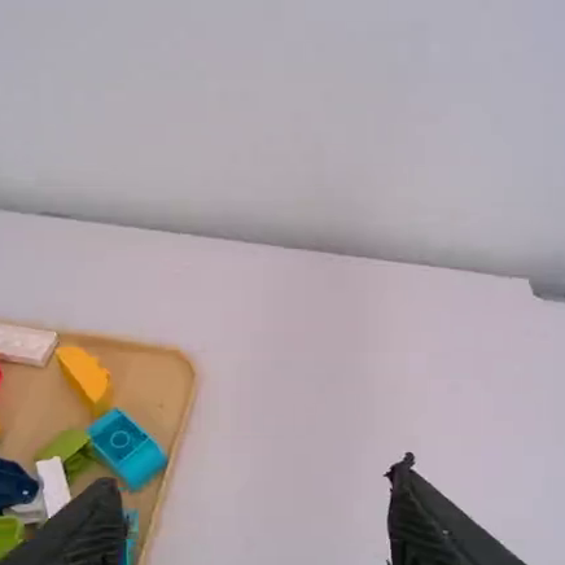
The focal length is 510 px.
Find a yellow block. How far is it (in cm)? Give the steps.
Pixel: (84, 375)
Opposite edges: (67, 346), (111, 407)
Size in pixels = √((111 - 67)² + (407 - 346)²) = 75 px
Real size ≈ 6.1 cm
Depth = focal length · real size / size in pixels = 510 · 6.1 / 75 = 41.5 cm
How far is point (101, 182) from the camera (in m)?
0.572
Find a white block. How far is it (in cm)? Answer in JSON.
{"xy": [18, 344], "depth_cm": 43.0}
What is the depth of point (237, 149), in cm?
52.0
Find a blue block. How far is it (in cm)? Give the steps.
Pixel: (119, 441)
Opposite edges: (98, 420), (152, 476)
Size in pixels = √((152 - 98)² + (476 - 420)²) = 78 px
Real size ≈ 5.8 cm
Depth = focal length · real size / size in pixels = 510 · 5.8 / 78 = 37.9 cm
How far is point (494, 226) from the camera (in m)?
0.532
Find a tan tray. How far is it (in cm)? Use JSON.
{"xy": [36, 404], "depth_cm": 40.1}
